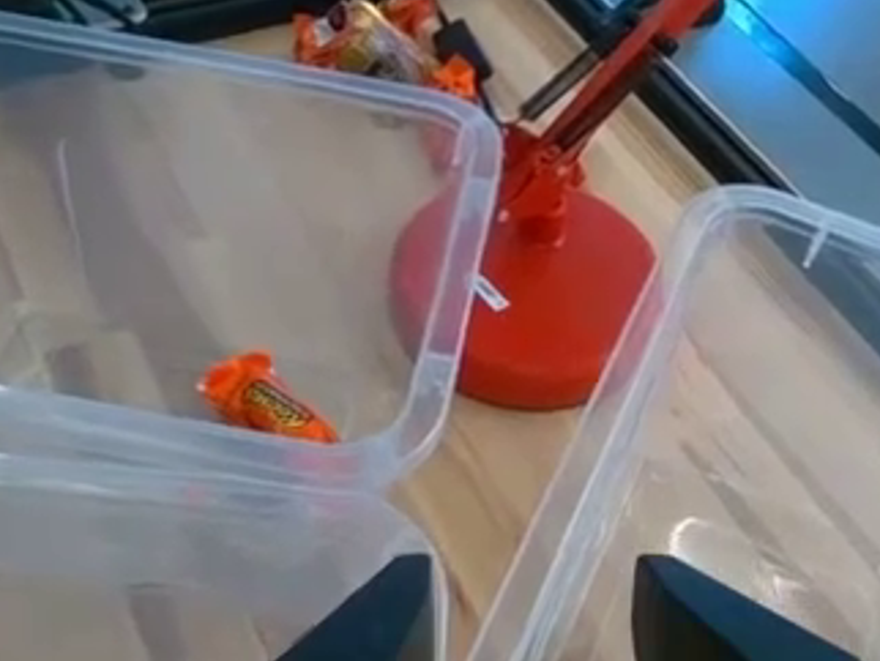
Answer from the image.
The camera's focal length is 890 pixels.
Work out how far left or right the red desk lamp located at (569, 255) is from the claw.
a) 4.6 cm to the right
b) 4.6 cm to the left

a)

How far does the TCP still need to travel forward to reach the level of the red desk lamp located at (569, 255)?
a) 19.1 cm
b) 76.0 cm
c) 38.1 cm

c)

